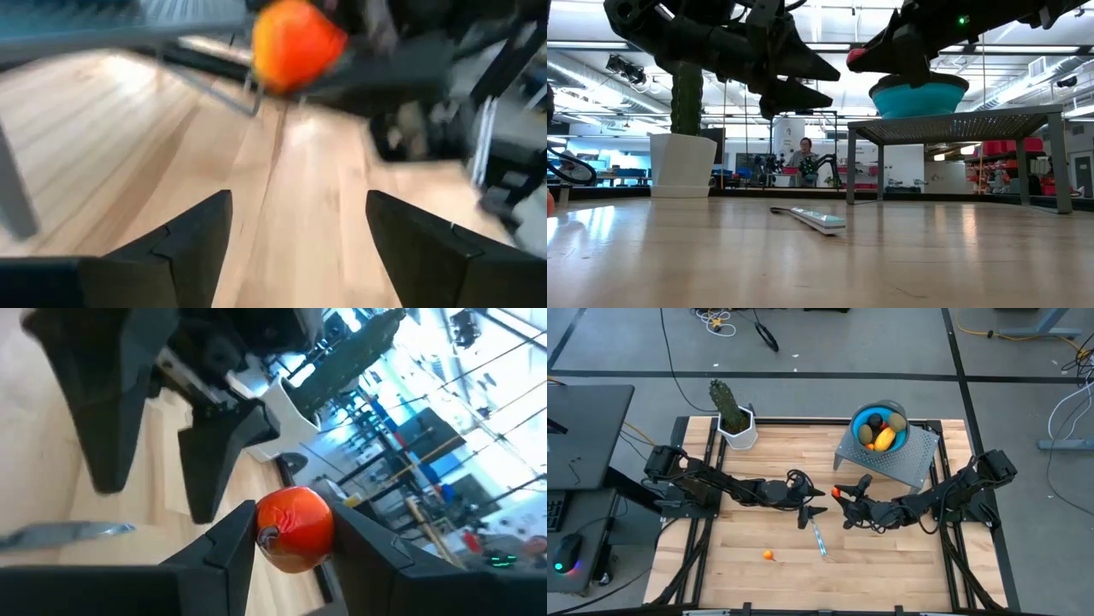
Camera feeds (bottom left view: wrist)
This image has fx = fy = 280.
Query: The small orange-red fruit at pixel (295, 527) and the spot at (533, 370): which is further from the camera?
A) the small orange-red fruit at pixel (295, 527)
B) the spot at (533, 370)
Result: B
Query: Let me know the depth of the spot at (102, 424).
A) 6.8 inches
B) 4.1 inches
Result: B
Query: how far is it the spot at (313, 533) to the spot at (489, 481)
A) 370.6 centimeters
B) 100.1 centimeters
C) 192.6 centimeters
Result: A
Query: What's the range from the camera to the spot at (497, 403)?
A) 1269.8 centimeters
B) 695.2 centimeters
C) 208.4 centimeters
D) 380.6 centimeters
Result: D
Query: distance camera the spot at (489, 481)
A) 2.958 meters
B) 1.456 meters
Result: A
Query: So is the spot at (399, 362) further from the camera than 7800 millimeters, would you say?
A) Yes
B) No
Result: B
